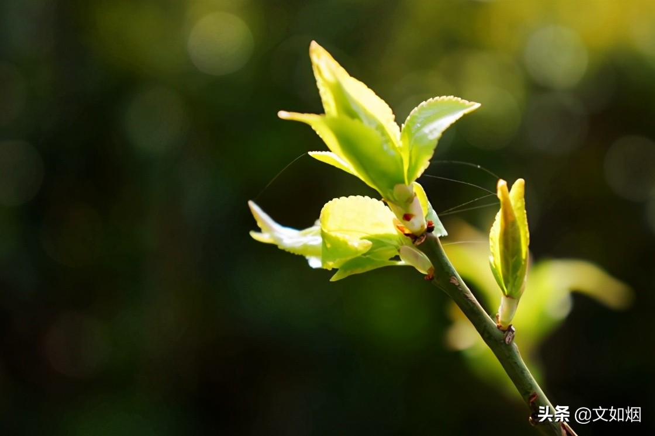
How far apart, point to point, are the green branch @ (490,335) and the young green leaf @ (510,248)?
roughly 13 mm

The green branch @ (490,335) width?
roughly 3 mm

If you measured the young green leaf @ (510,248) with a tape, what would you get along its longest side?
roughly 22 mm

